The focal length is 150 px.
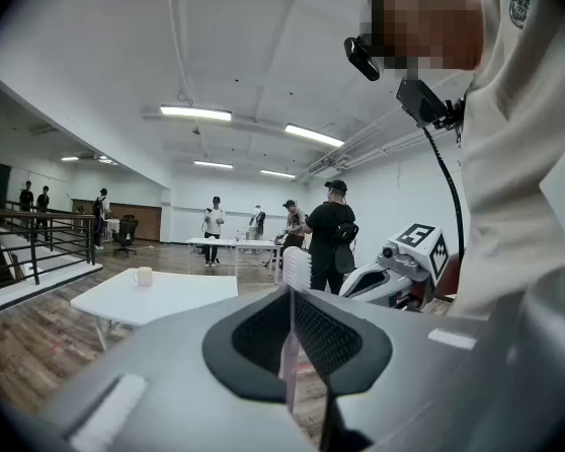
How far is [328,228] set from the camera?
1.453 m

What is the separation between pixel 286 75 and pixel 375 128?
210.9 centimetres

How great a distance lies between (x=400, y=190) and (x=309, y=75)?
283.6cm

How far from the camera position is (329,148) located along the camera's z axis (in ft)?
12.416

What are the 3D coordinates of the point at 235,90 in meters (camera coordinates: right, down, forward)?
(-0.949, -2.598, 2.269)

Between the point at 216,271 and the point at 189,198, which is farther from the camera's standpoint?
the point at 189,198

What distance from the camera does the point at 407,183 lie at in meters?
2.471

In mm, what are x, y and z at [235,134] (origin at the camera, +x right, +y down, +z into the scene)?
(-1300, -2463, 3640)

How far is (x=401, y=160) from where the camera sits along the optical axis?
2.567 m

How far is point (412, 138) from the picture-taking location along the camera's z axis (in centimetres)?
182.2

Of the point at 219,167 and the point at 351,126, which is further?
the point at 219,167

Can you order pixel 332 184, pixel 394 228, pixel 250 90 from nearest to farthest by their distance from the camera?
pixel 332 184
pixel 250 90
pixel 394 228

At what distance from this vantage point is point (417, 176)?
224.9cm

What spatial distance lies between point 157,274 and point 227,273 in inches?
94.86

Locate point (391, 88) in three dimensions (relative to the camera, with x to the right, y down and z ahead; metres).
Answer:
(1.968, -2.474, 1.760)

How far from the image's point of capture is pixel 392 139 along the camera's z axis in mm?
2756

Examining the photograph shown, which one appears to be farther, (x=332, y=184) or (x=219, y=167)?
(x=219, y=167)

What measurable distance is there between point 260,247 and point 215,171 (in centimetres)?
425.8

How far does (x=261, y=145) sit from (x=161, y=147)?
324.8cm

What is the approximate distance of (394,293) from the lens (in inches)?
6.74

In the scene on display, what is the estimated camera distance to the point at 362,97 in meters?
2.138

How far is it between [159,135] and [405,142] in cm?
608.3

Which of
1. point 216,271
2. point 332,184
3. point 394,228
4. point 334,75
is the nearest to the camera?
point 332,184
